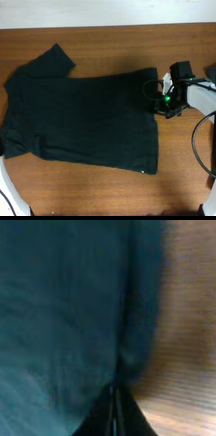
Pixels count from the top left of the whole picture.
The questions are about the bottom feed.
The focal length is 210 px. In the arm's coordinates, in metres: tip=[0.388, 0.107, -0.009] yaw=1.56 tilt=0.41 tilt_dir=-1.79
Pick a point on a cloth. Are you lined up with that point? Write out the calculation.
Cloth: at (23, 309)
Going straight down, the gripper lands at: (120, 390)
Error right in the image ~ -0.053 m
Error up in the image ~ 0.033 m
Image right, in the arm's axes = (cos(yaw), sin(yaw)) = (cos(1.56), sin(1.56)) = (0.011, 1.000)
Image up, in the arm's axes = (-sin(yaw), cos(yaw)) = (-1.000, 0.011)
Move = error right * image right + error up * image up = -0.053 * (0.011, 1.000) + 0.033 * (-1.000, 0.011) = (-0.034, -0.053) m
New position = tip + move = (0.388, 0.107) + (-0.034, -0.053) = (0.354, 0.054) m
Length of the move = sqrt((-0.034)**2 + (-0.053)**2) = 0.063 m
Lined up (within 0.02 m)? 0.063 >= 0.02, so no
